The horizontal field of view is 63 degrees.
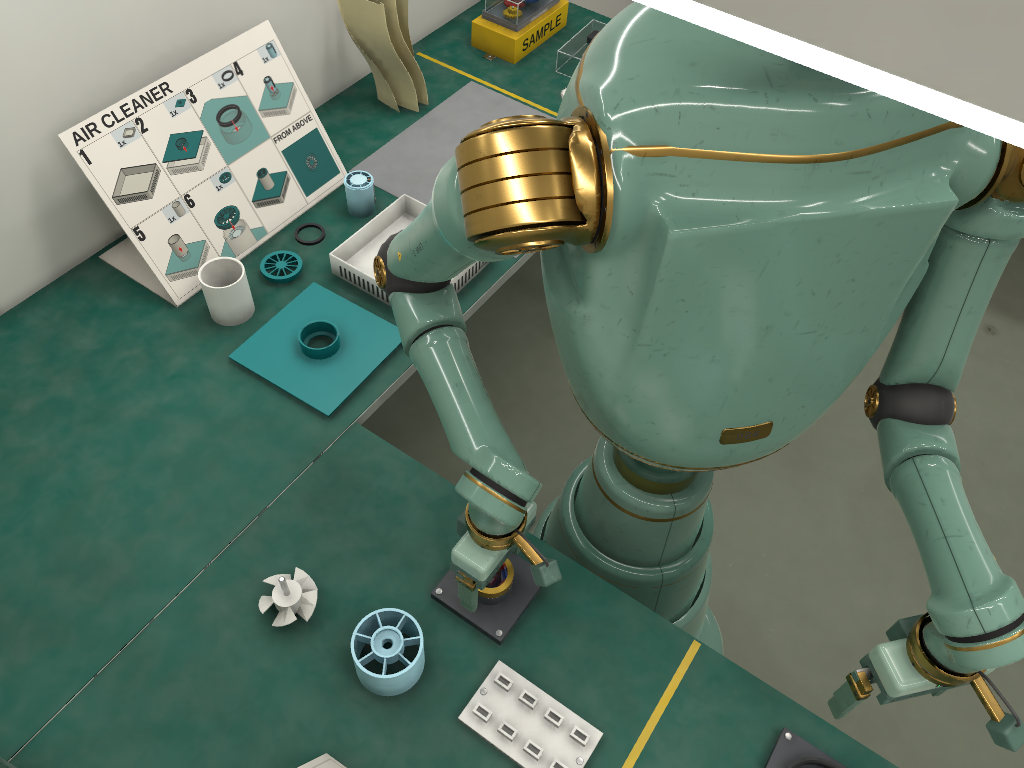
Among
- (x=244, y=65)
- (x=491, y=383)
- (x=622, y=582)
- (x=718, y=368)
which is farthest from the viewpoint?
(x=491, y=383)

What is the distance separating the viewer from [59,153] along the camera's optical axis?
1.290 metres

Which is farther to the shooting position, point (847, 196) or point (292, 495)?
point (292, 495)

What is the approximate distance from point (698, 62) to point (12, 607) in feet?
3.319

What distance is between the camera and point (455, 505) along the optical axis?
1.168 meters

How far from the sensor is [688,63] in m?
0.666

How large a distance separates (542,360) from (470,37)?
2.894 feet

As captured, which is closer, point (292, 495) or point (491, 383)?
point (292, 495)

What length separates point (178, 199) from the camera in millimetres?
1345

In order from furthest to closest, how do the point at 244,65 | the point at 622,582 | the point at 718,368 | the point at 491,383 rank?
the point at 491,383, the point at 244,65, the point at 622,582, the point at 718,368

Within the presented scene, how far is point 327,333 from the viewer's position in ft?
4.385

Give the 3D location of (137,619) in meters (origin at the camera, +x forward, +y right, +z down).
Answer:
(1.042, -0.467, 0.294)

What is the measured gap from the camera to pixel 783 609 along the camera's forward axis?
1.957 metres

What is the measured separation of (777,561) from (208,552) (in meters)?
1.415

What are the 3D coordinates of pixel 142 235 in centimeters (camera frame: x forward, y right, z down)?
(130.8, -57.8, -23.2)

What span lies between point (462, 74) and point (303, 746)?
4.610ft

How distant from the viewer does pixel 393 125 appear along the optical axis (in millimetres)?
1704

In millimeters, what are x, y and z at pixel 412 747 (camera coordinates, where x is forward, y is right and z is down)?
(968, -115, 421)

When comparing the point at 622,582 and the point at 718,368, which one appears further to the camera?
the point at 622,582

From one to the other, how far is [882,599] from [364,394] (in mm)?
1404

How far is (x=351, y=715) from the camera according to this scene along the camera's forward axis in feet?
3.235

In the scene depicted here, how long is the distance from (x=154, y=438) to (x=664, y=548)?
75.6cm

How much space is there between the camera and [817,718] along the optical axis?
1.014 metres
